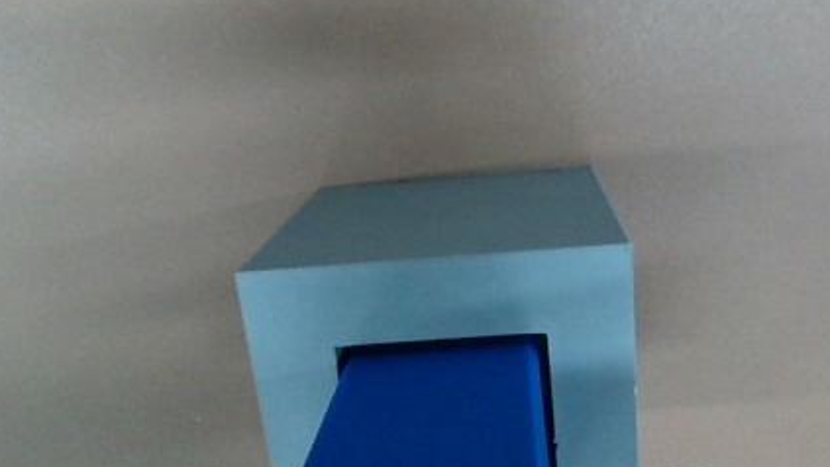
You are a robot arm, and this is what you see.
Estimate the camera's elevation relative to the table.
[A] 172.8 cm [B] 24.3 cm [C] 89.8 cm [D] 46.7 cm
B

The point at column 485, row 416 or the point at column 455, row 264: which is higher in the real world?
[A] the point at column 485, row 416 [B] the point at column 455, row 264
A

